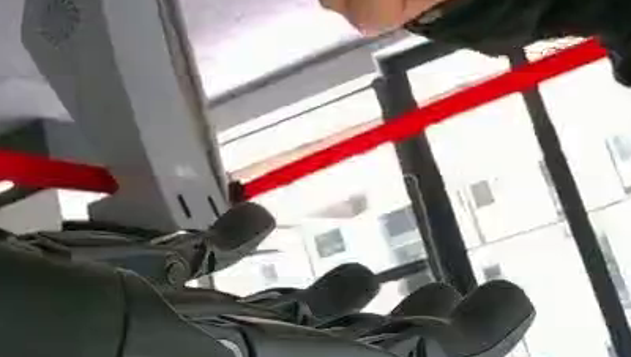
Say how far the spot at pixel (240, 0) is from the spot at pixel (237, 16). [m] Leave out the unit.
0.14
How much distance separates the camera from the spot at pixel (142, 210)? [m] Leave out the unit.
1.24
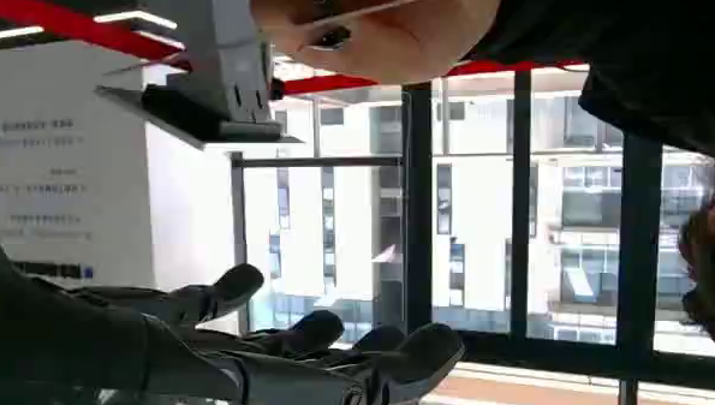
Say how far the spot at pixel (505, 219) is from the spot at pixel (543, 320). [m] Leave out the unit.
0.68
How much distance separates the camera from the spot at pixel (505, 219)? [m] Leave out the unit.
3.45
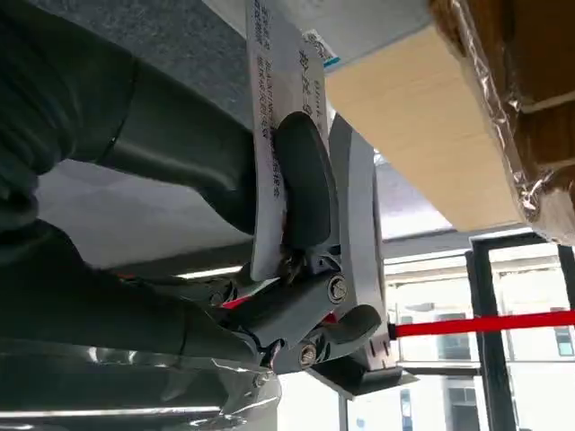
Say how far the spot at pixel (499, 386) is from the spot at pixel (412, 109). [m] Leave out the unit.
3.44
How much distance separates the camera from the spot at pixel (360, 263)? [m] Leave out the unit.
1.32
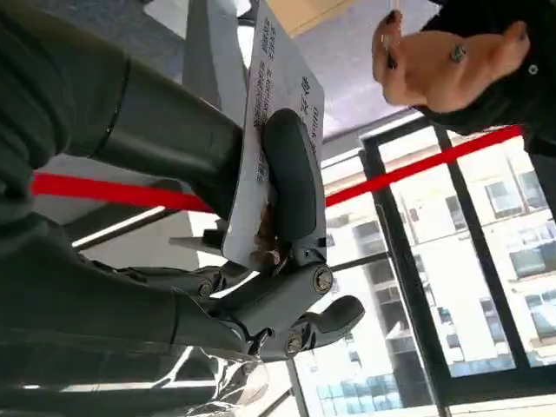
Say how far the spot at pixel (482, 273) is from the spot at pixel (345, 247). [m] Leave out the unit.
1.30
How much distance separates the camera from the spot at pixel (482, 273)? [m] Leave out the unit.
3.05
